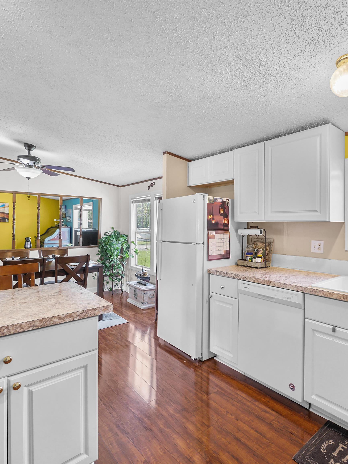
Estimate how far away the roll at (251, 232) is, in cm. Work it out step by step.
Edges: (237, 232), (265, 232)
Actual size ≈ 29.0 cm
Apparent size = 265 - 237 = 28 px
Focal length ≈ 250 px
Depth = focal length · actual size / apparent size = 250 · 29.0 / 28 = 258.9 cm
